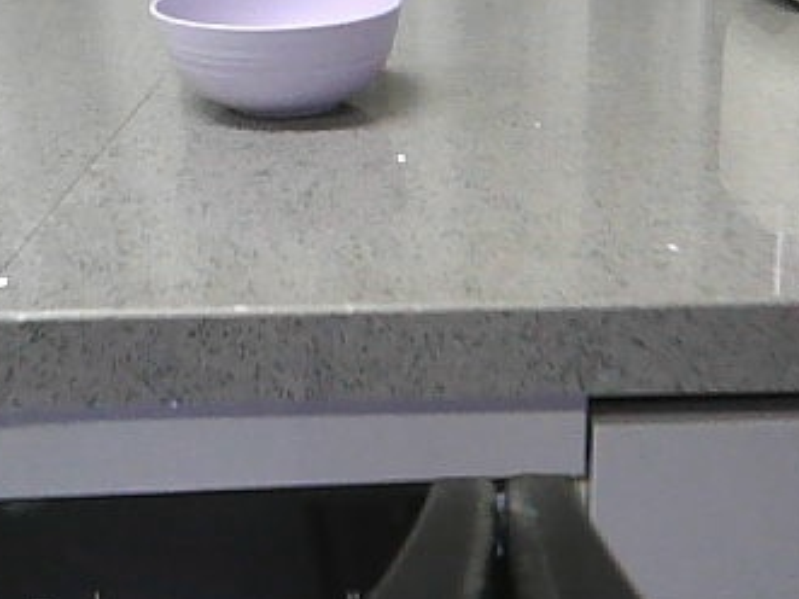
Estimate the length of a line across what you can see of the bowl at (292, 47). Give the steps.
Real size ~ 11.3 cm
Endpoints: (167, 47), (389, 47)
Size in the image = 389 - 167 = 222 px
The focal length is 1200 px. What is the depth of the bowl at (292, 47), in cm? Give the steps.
Distance from the camera = focal length * real size / size in the image = 1200 * 11.3 / 222 = 61.1 cm
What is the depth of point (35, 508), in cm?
47.8
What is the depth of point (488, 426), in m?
0.47
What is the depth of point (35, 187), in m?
0.55
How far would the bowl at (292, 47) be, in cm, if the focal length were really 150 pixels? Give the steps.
Distance from the camera = focal length * real size / size in the image = 150 * 11.3 / 222 = 7.6 cm
